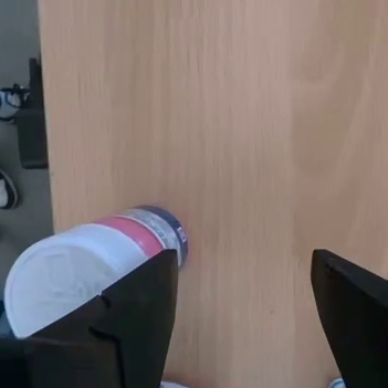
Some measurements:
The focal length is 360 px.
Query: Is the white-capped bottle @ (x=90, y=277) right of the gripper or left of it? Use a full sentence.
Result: The white-capped bottle @ (x=90, y=277) is positioned to the gripper's left.
